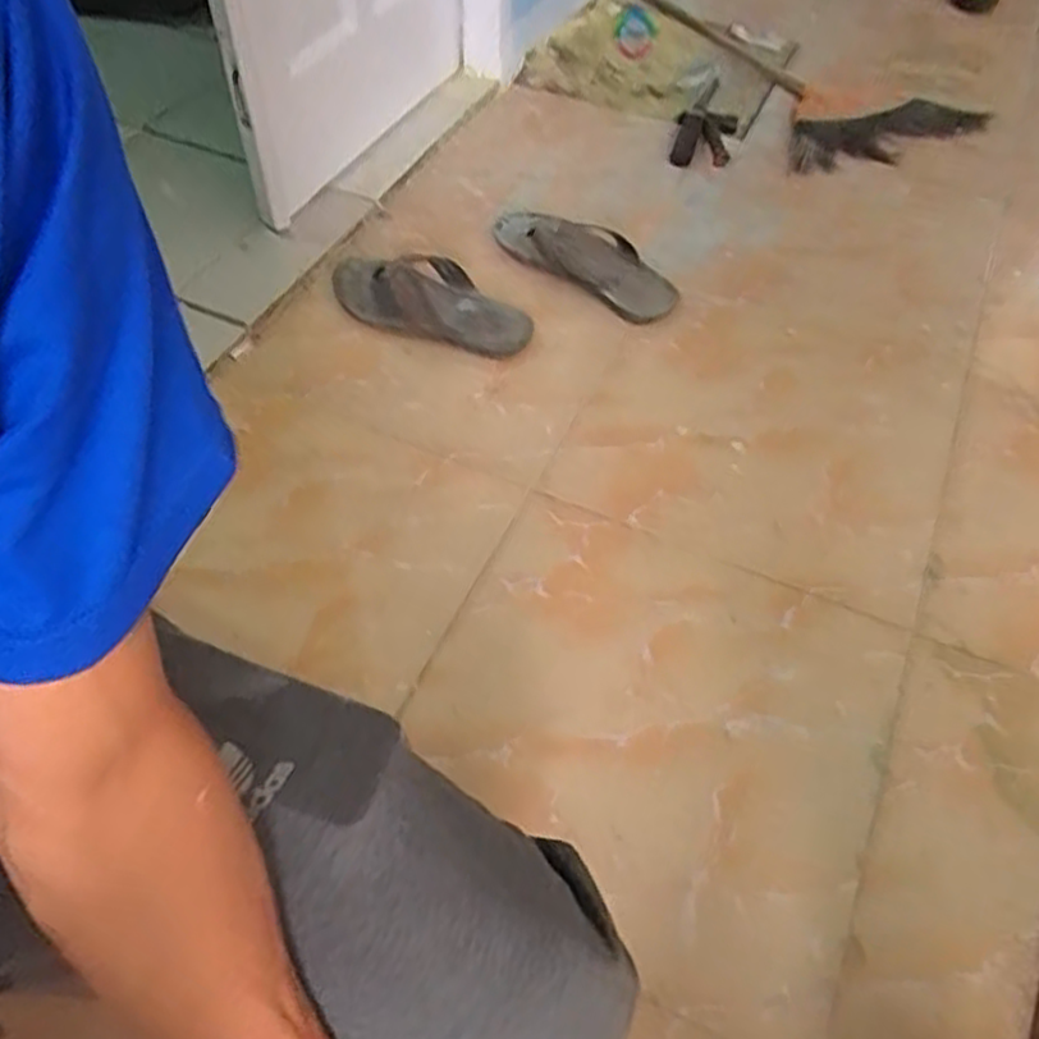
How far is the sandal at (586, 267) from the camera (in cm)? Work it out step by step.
Edges: (504, 213), (675, 307)
True span ≈ 25.4 cm
Apparent span = sqrt((675 - 504)^2 + (307 - 213)^2) = 195 px
Focal length ≈ 860 px
Distance from the camera = focal length * true span / apparent span = 860 * 25.4 / 195 = 112.0 cm
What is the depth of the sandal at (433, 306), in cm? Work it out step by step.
Edges: (332, 274), (533, 325)
True span ≈ 25.8 cm
Apparent span = sqrt((533 - 332)^2 + (325 - 274)^2) = 207 px
Distance from the camera = focal length * true span / apparent span = 860 * 25.8 / 207 = 107.2 cm
